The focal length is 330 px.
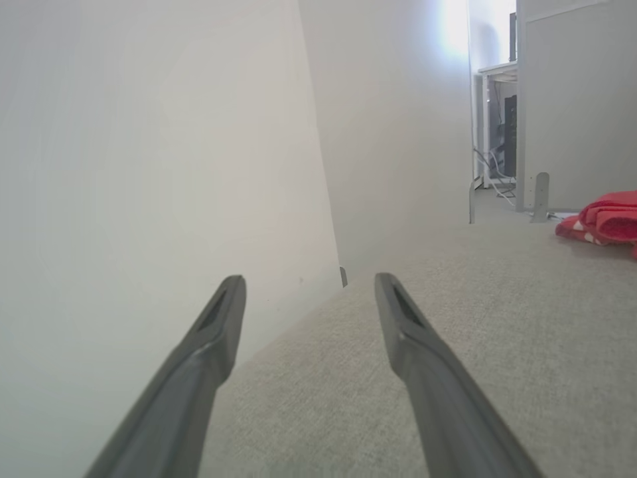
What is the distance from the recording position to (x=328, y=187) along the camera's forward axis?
0.521 m

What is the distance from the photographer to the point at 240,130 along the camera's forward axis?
386mm

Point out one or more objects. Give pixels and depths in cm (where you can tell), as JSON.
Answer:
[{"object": "white wall", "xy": [91, 165], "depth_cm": 27.0}, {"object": "grey partition panel", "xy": [608, 100]}]

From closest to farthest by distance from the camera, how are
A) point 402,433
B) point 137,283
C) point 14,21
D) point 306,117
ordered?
point 402,433
point 14,21
point 137,283
point 306,117

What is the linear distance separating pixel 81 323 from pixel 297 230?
0.274 meters

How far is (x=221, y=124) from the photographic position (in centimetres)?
36.5

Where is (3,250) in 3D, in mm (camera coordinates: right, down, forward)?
(-232, 9, 232)

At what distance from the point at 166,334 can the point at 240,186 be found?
18.1cm

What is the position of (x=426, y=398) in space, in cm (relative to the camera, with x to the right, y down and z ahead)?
(2.3, 3.3, 6.9)

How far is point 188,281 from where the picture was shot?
0.347 m

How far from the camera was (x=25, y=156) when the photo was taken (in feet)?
0.773

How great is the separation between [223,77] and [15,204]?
23.6 cm

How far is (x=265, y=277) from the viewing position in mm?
429

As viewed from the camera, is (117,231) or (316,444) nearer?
(316,444)

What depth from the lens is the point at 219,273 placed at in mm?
376

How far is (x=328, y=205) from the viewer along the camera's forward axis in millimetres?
523

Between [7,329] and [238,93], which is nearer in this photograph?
[7,329]
